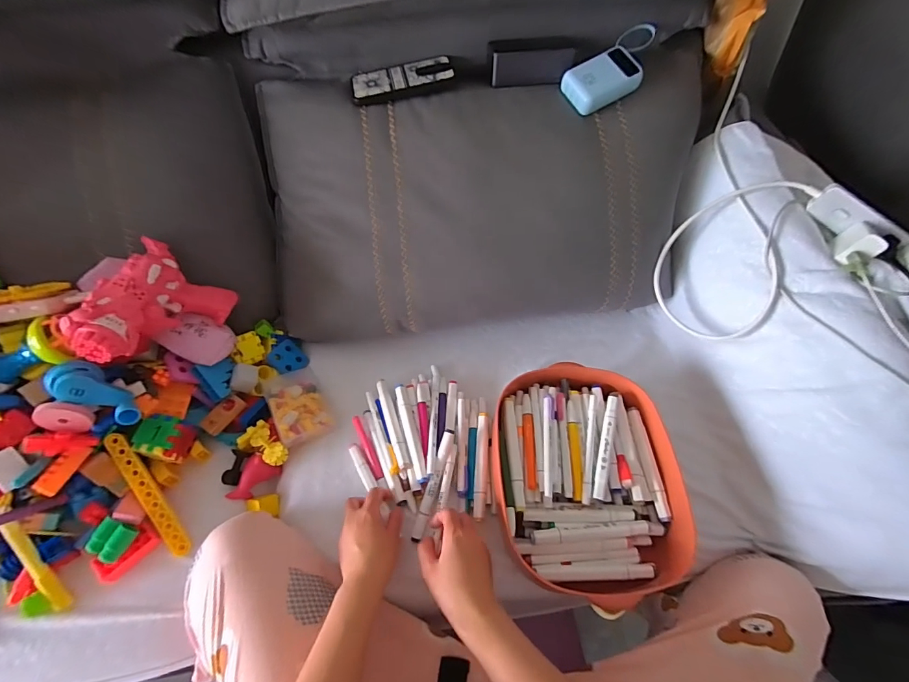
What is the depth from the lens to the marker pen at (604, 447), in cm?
54.6
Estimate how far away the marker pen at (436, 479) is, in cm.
55.2
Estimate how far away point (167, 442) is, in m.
0.520
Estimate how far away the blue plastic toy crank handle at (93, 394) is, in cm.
50.1
